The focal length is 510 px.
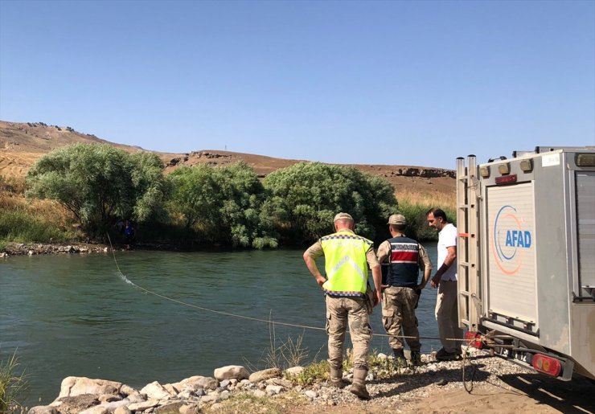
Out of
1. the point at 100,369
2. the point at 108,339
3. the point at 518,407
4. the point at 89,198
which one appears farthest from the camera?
the point at 89,198

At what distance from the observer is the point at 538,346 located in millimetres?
5434

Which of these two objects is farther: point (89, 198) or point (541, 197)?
point (89, 198)

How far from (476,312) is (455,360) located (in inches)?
62.1

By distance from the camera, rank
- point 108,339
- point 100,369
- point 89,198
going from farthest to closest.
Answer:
point 89,198 → point 108,339 → point 100,369

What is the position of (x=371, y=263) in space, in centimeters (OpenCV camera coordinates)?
(92, 69, 634)

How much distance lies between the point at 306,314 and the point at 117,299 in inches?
239

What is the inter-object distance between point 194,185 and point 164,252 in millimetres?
5542

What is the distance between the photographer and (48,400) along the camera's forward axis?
7.89 meters

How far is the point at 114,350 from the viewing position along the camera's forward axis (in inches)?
422

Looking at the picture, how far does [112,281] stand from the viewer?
1927 cm

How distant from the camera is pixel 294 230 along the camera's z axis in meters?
38.7

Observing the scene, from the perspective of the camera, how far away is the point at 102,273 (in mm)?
21188

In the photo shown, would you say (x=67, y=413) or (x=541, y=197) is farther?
(x=67, y=413)

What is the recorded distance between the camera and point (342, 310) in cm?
640

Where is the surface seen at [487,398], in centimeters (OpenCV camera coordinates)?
(231, 232, 625)

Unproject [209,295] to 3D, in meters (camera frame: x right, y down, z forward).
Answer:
(-2.98, 2.99, 17.39)

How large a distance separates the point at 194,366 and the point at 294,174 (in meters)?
30.2

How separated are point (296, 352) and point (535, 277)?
4.41 meters

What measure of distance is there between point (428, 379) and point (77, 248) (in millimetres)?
25792

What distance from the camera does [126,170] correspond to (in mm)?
31266

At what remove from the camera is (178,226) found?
1371 inches

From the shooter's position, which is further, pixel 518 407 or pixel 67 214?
pixel 67 214
